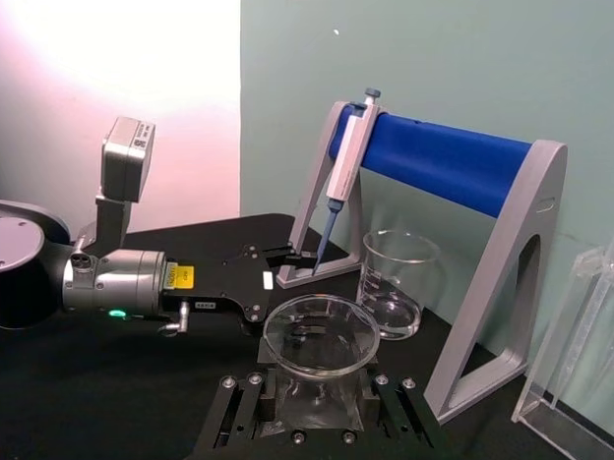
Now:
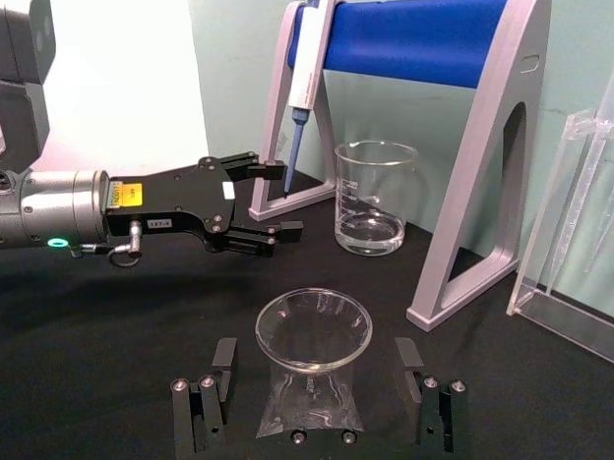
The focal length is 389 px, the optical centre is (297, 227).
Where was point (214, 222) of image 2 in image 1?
[253, 311]
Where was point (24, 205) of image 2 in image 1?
[97, 282]
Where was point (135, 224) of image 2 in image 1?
[184, 305]
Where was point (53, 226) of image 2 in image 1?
[117, 301]
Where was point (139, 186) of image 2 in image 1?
[191, 269]
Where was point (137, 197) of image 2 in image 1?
[189, 280]
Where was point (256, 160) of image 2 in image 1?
[293, 251]
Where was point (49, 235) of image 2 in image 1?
[112, 307]
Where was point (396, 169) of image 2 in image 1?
[418, 263]
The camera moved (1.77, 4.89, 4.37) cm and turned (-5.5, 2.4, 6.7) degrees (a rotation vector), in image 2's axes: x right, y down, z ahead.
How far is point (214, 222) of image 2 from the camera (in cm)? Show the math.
In image 1: (253, 311)
Lens distortion: small
Corrected for the turn = (253, 311) rotated by (5.5, -2.4, -6.7) degrees = (245, 278)
Shift in y = 278 - 222 = 56 px
Pixels from centre = 278 - 227 = 51 px
Depth = (focal length * move down - pixels from centre * move ahead) / shift = (389 * 4.89 - 51 * 4.37) / 56 = (1902.21 - 222.87) / 56 = 1679.34 / 56 = 30.0 cm
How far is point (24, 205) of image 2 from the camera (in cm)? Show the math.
In image 1: (97, 282)
Lens distortion: small
Corrected for the turn = (97, 282) rotated by (5.5, -2.4, -6.7) degrees = (84, 269)
Shift in y = 269 - 205 = 64 px
Pixels from centre = 269 - 227 = 42 px
Depth = (focal length * move down - pixels from centre * move ahead) / shift = (389 * 4.89 - 42 * 4.37) / 64 = (1902.21 - 183.54) / 64 = 1718.67 / 64 = 26.9 cm
